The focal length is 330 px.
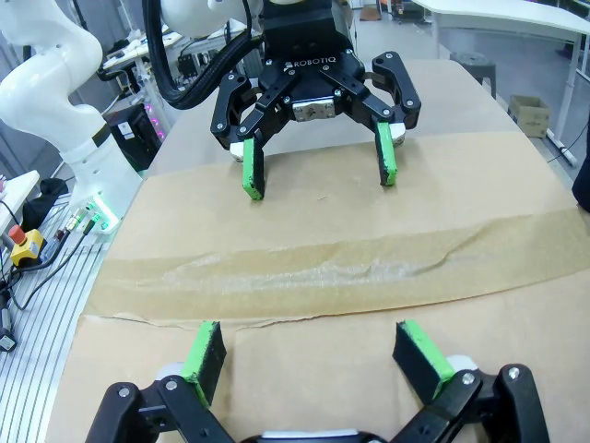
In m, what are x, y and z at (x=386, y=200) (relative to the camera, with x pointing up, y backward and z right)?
(0.018, -0.210, 0.059)

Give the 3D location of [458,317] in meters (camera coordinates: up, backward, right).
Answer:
(-0.040, -0.133, 0.073)

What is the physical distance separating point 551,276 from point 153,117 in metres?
2.312

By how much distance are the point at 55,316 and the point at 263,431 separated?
0.595m

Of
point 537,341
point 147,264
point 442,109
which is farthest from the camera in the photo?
point 442,109

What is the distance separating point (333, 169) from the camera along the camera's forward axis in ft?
0.794

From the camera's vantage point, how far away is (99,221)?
0.605 metres

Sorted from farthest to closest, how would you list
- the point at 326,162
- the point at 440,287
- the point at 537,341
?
the point at 326,162 → the point at 440,287 → the point at 537,341

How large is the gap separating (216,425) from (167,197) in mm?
200

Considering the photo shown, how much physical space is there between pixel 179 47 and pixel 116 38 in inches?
107.70

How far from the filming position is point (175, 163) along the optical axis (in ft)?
1.629

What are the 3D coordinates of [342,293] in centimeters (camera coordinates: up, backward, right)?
(-3.1, -15.5, 2.2)

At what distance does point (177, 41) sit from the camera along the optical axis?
1713 mm

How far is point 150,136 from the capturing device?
1.896 meters

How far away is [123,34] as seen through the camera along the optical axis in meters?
3.611

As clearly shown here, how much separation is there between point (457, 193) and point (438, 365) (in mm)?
138

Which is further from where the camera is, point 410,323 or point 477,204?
point 477,204

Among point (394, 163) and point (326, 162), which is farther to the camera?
point (326, 162)

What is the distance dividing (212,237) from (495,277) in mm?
158

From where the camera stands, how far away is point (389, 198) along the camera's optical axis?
0.211 m

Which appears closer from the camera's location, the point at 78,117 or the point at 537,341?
the point at 537,341

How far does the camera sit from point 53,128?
45.9cm

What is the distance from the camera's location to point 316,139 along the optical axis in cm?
46.2
